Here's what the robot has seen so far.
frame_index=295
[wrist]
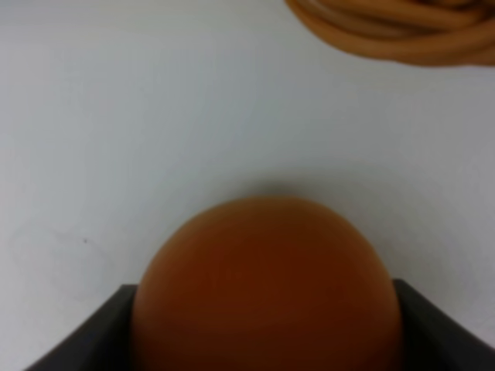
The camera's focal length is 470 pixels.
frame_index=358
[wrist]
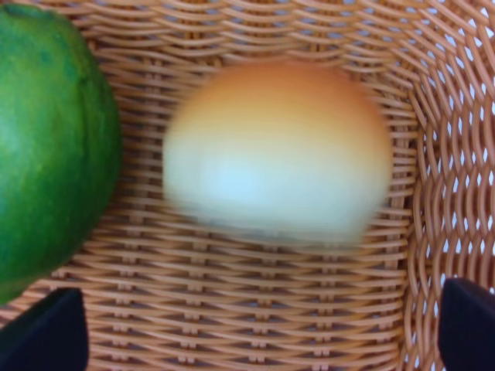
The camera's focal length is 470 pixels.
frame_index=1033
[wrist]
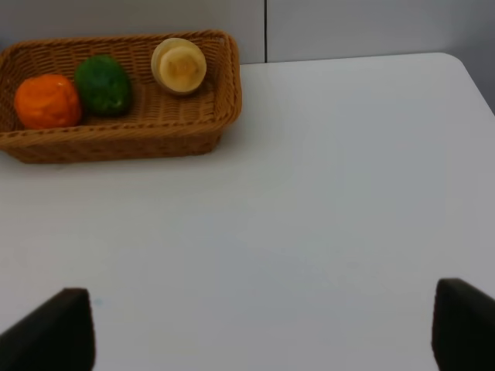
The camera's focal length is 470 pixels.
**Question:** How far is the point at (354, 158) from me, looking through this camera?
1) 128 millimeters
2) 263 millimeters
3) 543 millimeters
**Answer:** 3

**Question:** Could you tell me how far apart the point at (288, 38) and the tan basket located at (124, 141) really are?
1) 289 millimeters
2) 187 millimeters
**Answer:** 1

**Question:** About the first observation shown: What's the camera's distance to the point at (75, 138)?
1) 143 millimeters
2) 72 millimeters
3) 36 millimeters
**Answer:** 1

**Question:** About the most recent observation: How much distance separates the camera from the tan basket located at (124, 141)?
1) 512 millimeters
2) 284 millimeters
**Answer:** 1

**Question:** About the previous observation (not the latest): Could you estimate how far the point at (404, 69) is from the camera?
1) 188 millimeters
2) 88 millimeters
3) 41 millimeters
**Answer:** 1

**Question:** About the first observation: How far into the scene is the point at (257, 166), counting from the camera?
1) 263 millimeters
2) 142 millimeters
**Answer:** 2

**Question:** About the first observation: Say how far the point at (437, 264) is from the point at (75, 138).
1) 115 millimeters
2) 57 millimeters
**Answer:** 1

